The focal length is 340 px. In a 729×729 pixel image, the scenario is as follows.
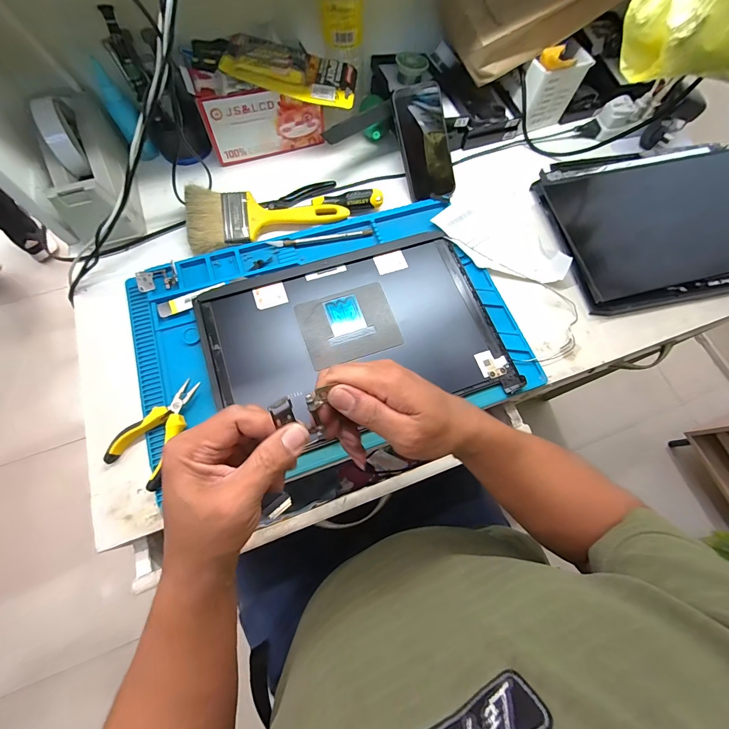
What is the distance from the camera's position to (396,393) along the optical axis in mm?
253

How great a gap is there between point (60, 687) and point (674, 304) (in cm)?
172.9

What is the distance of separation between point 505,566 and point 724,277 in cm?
51.9

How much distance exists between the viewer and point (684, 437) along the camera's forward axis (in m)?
1.107

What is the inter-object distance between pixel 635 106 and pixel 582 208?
0.179 meters

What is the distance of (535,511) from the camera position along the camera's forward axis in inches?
13.06

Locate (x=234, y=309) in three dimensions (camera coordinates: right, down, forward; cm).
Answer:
(-16.8, -7.1, 43.4)

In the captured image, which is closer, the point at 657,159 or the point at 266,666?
the point at 266,666

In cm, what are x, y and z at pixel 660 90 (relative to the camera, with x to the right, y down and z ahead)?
(50.3, -46.7, 57.2)

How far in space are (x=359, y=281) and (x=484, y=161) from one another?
0.381 meters

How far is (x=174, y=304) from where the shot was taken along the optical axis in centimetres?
43.2

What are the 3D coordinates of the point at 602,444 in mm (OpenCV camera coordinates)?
(863, 291, 1215)

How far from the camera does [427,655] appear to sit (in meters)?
0.236

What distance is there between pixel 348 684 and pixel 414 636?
0.182 ft

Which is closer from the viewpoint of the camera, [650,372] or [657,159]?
[657,159]

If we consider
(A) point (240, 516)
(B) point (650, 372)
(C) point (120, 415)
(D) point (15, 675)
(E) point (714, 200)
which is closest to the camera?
(A) point (240, 516)

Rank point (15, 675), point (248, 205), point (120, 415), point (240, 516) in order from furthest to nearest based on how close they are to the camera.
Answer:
point (15, 675)
point (248, 205)
point (120, 415)
point (240, 516)

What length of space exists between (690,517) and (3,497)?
87.46 inches

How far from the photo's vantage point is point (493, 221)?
1.872 feet

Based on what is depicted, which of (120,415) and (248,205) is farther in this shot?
(248,205)

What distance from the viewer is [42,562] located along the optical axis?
3.484 feet

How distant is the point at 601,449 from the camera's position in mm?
1219

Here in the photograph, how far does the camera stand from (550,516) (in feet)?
1.076
